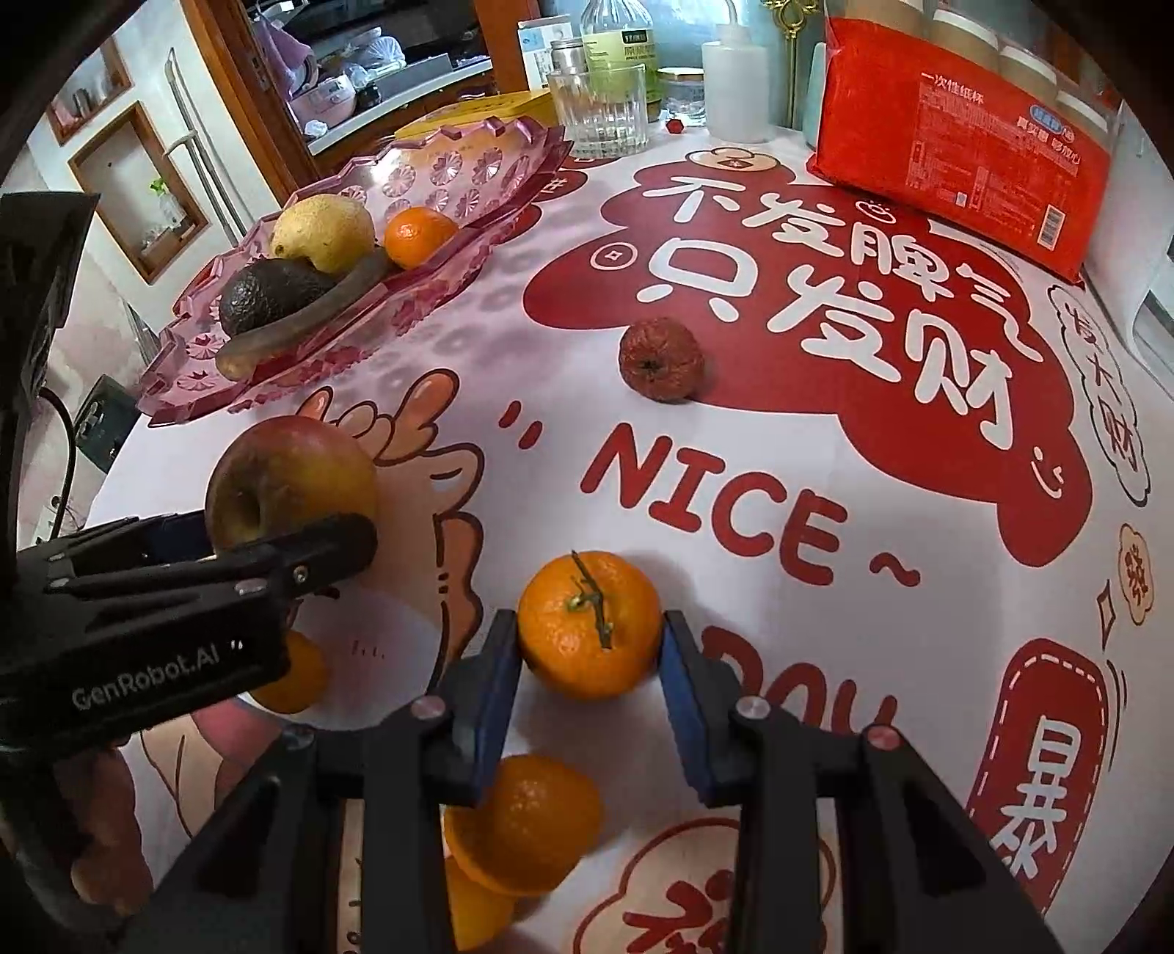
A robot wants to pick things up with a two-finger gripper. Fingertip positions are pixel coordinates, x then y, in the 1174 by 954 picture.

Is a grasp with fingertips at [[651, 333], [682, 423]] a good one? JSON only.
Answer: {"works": true}

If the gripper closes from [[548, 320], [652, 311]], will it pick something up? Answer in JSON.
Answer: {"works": false, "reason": "misses"}

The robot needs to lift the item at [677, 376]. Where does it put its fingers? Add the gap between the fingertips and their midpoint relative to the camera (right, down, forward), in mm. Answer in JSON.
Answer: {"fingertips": [[587, 387], [721, 348]], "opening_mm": 58, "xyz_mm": [27, -55, 170]}

